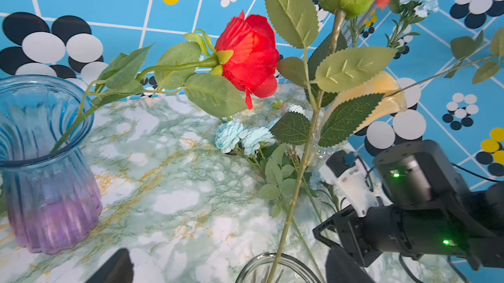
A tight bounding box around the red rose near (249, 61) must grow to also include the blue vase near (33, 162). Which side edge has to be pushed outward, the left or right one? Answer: left
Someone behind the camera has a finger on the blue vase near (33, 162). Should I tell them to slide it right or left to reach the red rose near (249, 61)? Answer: right
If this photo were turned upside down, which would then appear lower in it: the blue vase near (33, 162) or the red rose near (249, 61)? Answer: the red rose
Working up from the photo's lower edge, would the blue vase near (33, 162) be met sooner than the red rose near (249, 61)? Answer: yes
